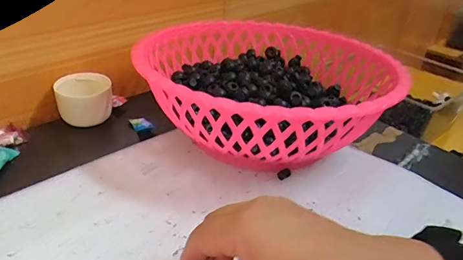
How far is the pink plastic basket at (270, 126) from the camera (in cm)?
49.4
